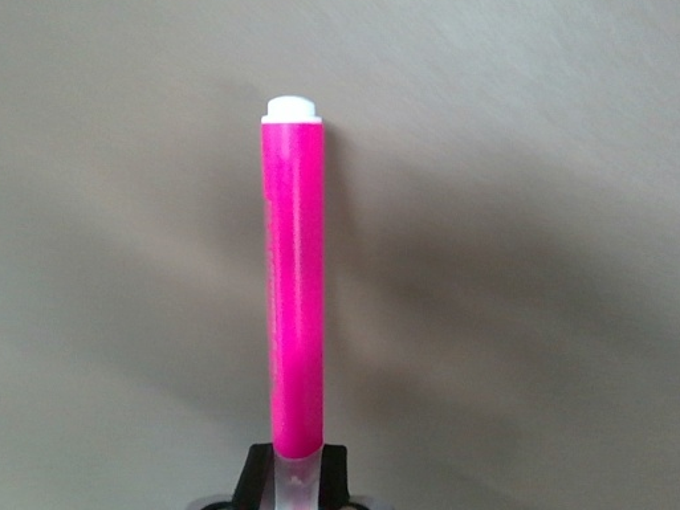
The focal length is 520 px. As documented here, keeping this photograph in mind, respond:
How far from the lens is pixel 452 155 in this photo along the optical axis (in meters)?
0.15

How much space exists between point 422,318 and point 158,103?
11.1 centimetres

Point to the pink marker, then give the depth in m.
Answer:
(296, 304), 0.131 m

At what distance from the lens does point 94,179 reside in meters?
0.18

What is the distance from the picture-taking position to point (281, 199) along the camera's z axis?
0.413ft

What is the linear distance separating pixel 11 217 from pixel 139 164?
0.06 meters

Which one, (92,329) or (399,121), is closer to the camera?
(399,121)

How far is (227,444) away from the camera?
0.20 m

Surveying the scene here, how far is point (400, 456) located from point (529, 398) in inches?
1.98

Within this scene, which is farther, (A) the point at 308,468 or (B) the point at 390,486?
(B) the point at 390,486

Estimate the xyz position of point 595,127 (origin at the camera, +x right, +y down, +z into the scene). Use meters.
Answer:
(0.069, -0.034, 0.142)

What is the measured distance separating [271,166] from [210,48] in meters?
0.06

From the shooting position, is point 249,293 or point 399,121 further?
point 249,293

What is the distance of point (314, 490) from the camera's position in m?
0.14

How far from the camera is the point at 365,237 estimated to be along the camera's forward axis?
6.46 inches

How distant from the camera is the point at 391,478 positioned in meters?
0.18

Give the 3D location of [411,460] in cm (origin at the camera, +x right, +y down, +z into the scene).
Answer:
(2.6, 7.4, 18.1)

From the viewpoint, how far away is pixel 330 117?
0.516ft
